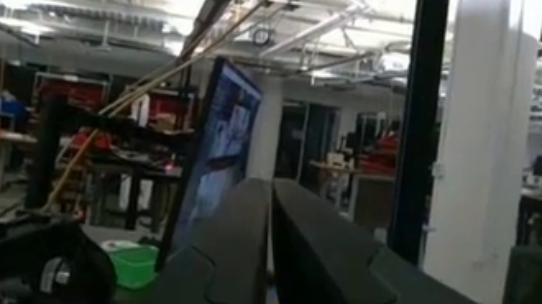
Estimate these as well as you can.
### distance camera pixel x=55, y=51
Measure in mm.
4887 millimeters.

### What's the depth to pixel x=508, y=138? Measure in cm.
380.9 centimeters.

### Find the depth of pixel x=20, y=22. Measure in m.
4.753 meters.

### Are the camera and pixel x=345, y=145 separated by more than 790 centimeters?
No.

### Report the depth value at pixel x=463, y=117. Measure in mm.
3877 millimeters.

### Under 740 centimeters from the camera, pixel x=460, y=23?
Yes.

